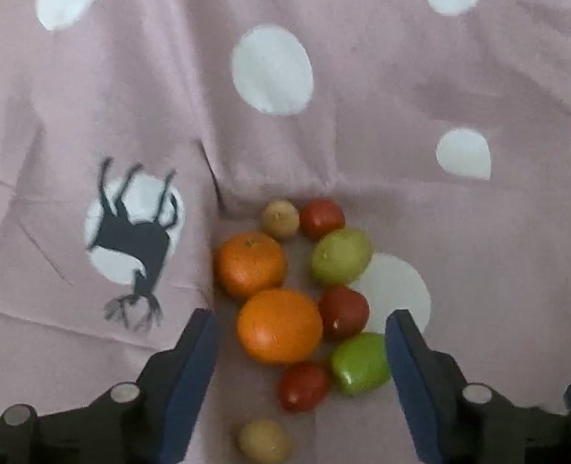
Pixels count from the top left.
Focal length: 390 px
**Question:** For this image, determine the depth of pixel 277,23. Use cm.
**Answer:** About 25.2 centimeters.

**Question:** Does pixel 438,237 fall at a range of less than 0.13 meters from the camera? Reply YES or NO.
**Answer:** NO

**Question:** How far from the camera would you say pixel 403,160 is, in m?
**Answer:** About 0.292 meters from the camera.

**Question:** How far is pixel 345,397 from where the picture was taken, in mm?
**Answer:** 201 millimeters, roughly.

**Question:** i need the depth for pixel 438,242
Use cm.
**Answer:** About 27.6 centimeters from the camera.

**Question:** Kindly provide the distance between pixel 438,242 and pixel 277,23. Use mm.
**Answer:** About 201 millimeters.

